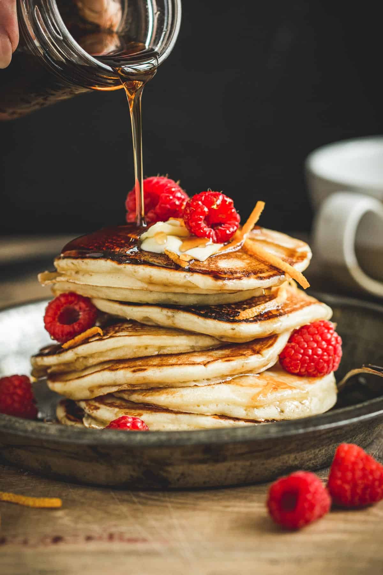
Q: distance camera the pancake at (171, 275)
a) 6.3 in
b) 13.6 in
c) 19.9 in
d) 9.3 in
A: b)
Q: distance camera the maple syrup stream at (134, 97)
a) 4.4 in
b) 8.0 in
c) 26.9 in
d) 14.7 in
A: d)
Q: distance camera the bottom pancake at (211, 403)
a) 9.4 in
b) 13.8 in
A: b)
Q: distance camera point (306, 324)
a) 9.7 in
b) 14.9 in
c) 6.3 in
A: b)
Q: distance camera the stack of pancakes at (183, 336)
a) 4.1 in
b) 14.1 in
c) 7.6 in
A: b)
